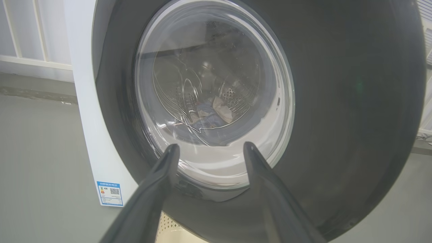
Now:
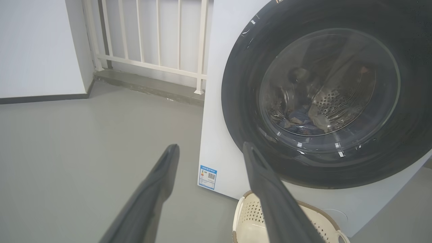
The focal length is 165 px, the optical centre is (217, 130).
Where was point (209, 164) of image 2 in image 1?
[106, 178]
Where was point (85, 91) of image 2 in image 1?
out of view
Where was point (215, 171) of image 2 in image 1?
[117, 185]
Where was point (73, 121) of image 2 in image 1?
out of view
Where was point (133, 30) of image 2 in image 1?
[1, 15]
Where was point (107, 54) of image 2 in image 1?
out of view
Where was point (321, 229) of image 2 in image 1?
hidden
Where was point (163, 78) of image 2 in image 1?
[56, 77]
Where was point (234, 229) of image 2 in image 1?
out of view
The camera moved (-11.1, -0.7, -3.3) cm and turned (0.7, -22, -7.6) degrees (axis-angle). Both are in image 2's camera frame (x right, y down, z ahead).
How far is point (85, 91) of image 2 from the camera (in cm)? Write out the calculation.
Match in image 1: out of view, so can't triangulate
Depth by eye ≈ 130.2 cm
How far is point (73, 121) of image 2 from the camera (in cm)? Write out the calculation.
Match in image 1: out of view, so can't triangulate
Depth by eye ≈ 100.9 cm
